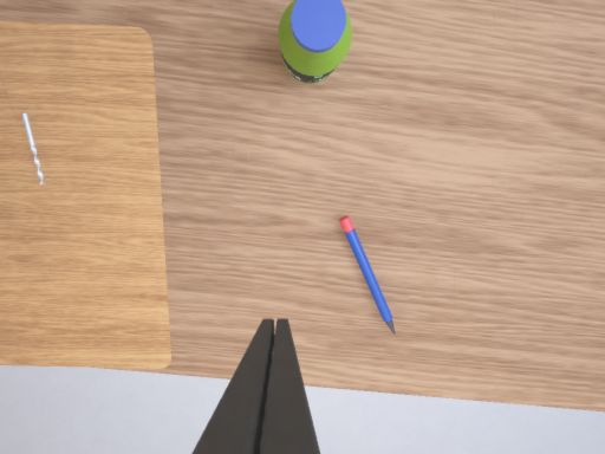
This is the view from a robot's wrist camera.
the bottle at <316, 37> depth (cm) ... 22
spatial distance the bottle at <316, 37> to the pen at <366, 271> (cm) ... 24
sensor-to-pen at <366, 271> distance (cm) ... 40
distance from camera to the spot at <488, 49> (cm) ... 35
the spot at <59, 373> z distance from camera (cm) ... 143
